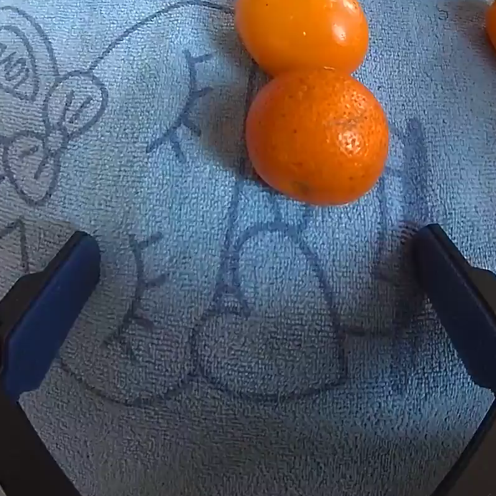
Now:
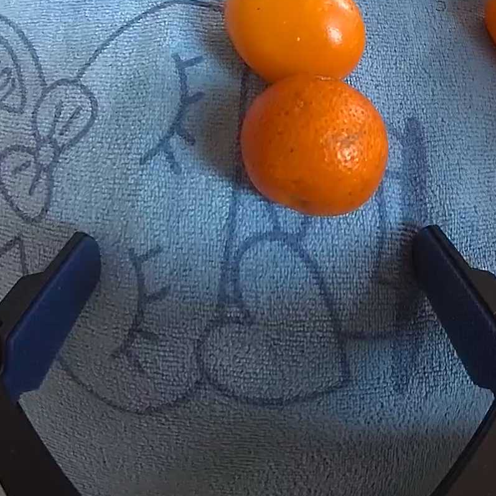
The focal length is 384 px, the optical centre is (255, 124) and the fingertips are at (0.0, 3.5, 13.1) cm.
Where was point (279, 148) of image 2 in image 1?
[282, 129]
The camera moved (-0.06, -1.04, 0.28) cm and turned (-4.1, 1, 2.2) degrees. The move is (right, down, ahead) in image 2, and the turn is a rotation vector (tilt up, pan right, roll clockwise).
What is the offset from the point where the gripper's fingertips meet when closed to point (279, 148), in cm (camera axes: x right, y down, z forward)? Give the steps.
Same point in image 1: (282, 129)
Lens distortion: small
Without the rotation = (282, 129) rotated by (4.1, -1, -2.2) degrees = (275, 101)
Disparity in y = 101 - 148 = -47 px
Pixels from centre = 101 - 124 = -23 px
Depth = (focal length × move down - pixels from centre × move ahead) / disparity = (384 × (-1.04) - (-23) × 0.28) / (-47) = (-399.36 - (-6.44)) / (-47) = -392.92 / (-47) = 8.4 cm
Right of the camera = (x - centre x) × depth / focal length = (279 - 255) × 8.4 / 384 = 0.5 cm
Down from the camera = (y - centre y) × depth / focal length = (148 - 124) × 8.4 / 384 = 0.5 cm
From the fingertips = (right, down, depth) - fingertips = (0.5, 0.5, 8.4) - (0.0, 3.5, 13.1) = (0.5, -3.0, -4.7) cm
Between the fingers? no
